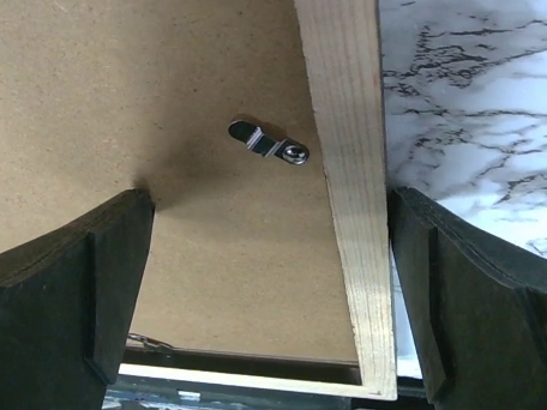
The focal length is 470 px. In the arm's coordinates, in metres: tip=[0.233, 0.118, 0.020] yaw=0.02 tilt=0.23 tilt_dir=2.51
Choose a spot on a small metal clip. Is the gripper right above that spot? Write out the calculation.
Small metal clip: at (242, 128)
Going straight down, the gripper lands at: (269, 196)
Gap right in the picture ≈ -0.006 m
Gap up in the picture ≈ 0.028 m
Picture right, in the arm's axes = (cos(yaw), sin(yaw)) = (cos(0.02), sin(0.02)) = (1.000, 0.020)
Picture up, in the arm's axes = (-sin(yaw), cos(yaw)) = (-0.020, 1.000)
Move = gap right × picture right + gap up × picture up = -0.006 × (1.000, 0.020) + 0.028 × (-0.020, 1.000) = (-0.007, 0.028) m
New position = tip + move = (0.233, 0.118) + (-0.007, 0.028) = (0.226, 0.146) m
Distance to move = √((-0.007)² + 0.028²) = 0.029 m
Lined up (within 0.02 m)? 0.029 ≥ 0.02, so no
